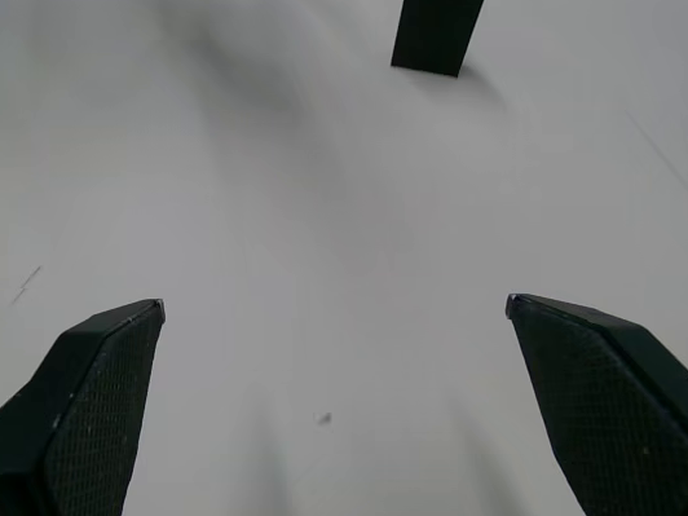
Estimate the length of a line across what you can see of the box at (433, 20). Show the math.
Actual size ≈ 4.1 cm
Endpoints: (401, 14), (472, 29)
Size in the image = √((472 − 401)² + (29 − 14)²) = 73 px
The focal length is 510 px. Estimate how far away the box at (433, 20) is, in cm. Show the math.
Depth = focal length × actual size ÷ size in the image = 510 × 4.1 ÷ 73 = 28.6 cm
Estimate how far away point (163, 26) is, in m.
0.333
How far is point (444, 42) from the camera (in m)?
0.299
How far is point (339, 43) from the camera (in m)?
0.329
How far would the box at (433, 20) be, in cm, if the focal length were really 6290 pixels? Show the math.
Depth = focal length × actual size ÷ size in the image = 6290 × 4.1 ÷ 73 = 353.3 cm
